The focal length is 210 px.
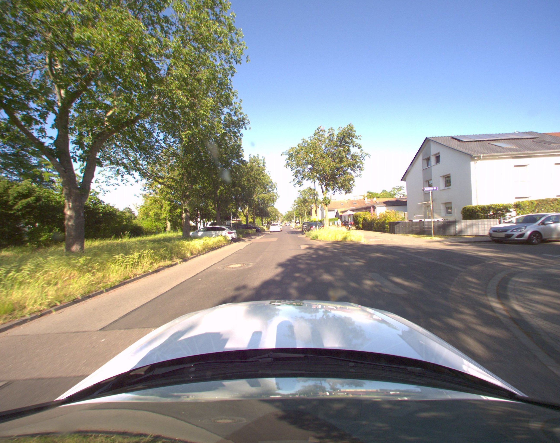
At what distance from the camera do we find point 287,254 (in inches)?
380

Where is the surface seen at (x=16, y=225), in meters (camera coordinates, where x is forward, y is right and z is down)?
(13.14, -16.75, 0.35)

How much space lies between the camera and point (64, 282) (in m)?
5.30

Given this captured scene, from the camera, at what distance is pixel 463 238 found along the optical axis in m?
12.8

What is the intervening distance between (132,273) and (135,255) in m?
0.79

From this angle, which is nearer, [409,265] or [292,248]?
[409,265]

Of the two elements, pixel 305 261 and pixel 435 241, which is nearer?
pixel 305 261

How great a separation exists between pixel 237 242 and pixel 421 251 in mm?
13744

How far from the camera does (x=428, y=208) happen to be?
24.3 meters

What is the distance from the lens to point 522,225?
992 cm

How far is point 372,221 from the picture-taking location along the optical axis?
22908 millimetres

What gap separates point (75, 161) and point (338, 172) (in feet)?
49.7

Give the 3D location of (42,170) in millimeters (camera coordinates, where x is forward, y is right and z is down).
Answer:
(21732, -25065, -5075)

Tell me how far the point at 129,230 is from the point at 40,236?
8161 mm

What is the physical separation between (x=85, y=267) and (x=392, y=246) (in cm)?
1259

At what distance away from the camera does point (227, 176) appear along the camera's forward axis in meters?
16.9

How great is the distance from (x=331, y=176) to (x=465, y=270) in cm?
1316

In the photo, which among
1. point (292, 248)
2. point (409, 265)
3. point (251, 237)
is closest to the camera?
point (409, 265)

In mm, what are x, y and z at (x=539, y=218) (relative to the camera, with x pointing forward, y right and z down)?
(9956, 12144, -88)

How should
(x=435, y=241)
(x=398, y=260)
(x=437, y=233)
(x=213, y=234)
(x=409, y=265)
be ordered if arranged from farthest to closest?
(x=213, y=234) > (x=437, y=233) > (x=435, y=241) > (x=398, y=260) > (x=409, y=265)

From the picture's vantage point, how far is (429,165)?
24.5 m

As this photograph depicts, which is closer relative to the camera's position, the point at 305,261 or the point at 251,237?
the point at 305,261

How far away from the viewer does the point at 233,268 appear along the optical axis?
278 inches
